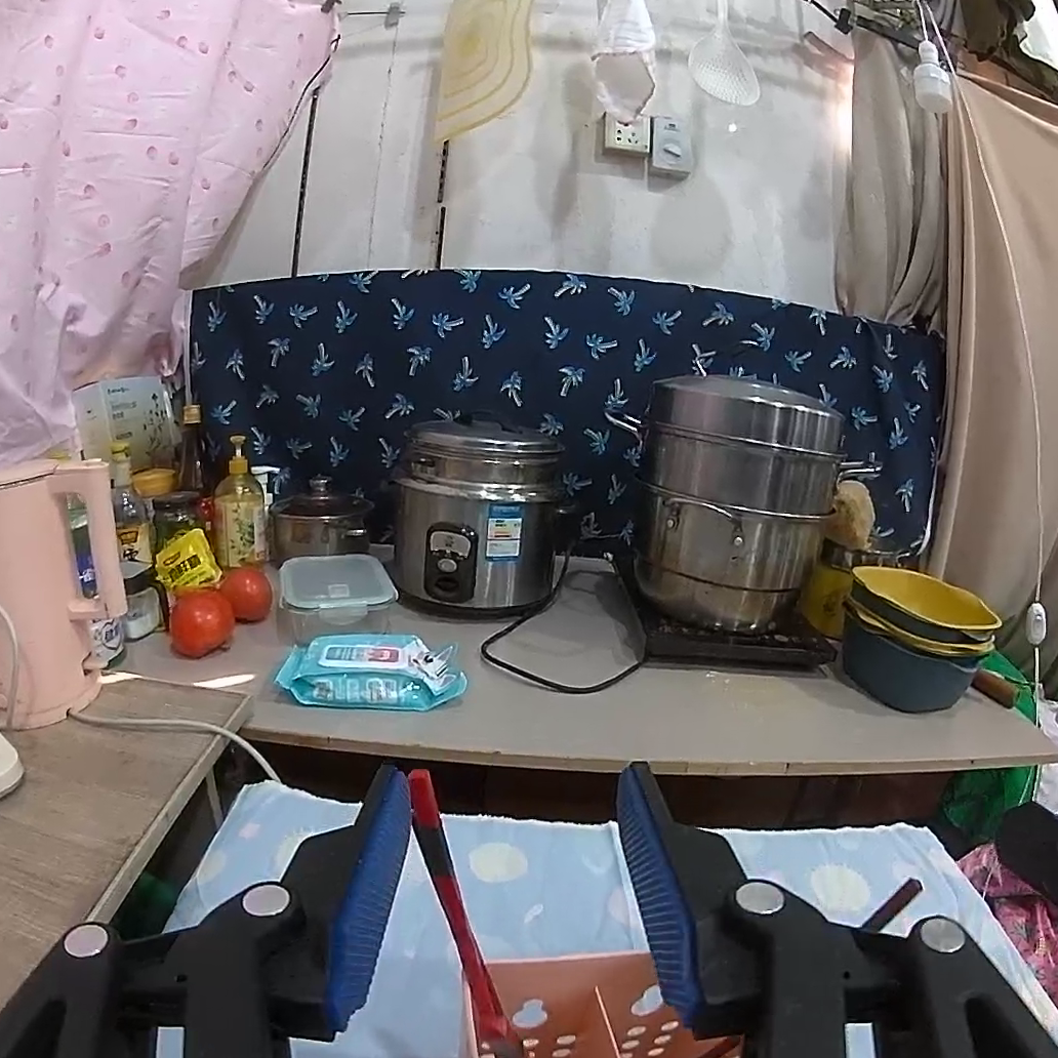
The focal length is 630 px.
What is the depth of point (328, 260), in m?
1.046
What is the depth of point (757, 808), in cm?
75.7
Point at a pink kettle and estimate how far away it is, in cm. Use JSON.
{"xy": [10, 524], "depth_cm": 42.3}
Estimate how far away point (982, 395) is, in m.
0.863
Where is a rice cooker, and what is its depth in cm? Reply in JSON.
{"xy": [478, 487], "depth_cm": 82.4}
